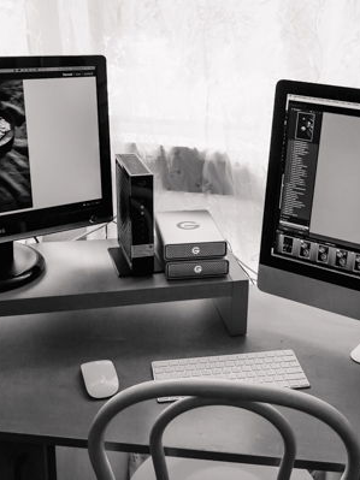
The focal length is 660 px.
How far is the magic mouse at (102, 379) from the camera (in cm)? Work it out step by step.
Edges: (100, 359), (100, 400)
Physical size ≈ 7.6 cm
Size in pixels = 400 − 359 = 41 px
Depth = focal length × physical size ÷ size in pixels = 660 × 7.6 ÷ 41 = 122.3 cm
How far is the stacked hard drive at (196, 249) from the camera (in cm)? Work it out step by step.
Edges: (155, 244), (228, 244)
Physical size ≈ 15.6 cm
Size in pixels = 228 − 155 = 73 px
Depth = focal length × physical size ÷ size in pixels = 660 × 15.6 ÷ 73 = 141.0 cm
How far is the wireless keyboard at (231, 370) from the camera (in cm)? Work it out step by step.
Edges: (150, 364), (306, 374)
Physical size ≈ 30.6 cm
Size in pixels = √((306 − 150)² + (374 − 364)²) = 156 px
Depth = focal length × physical size ÷ size in pixels = 660 × 30.6 ÷ 156 = 129.5 cm
